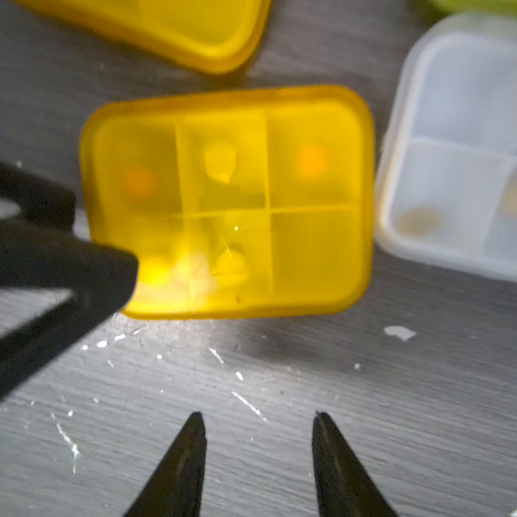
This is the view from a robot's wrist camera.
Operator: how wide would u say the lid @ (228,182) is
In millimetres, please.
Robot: 90 millimeters
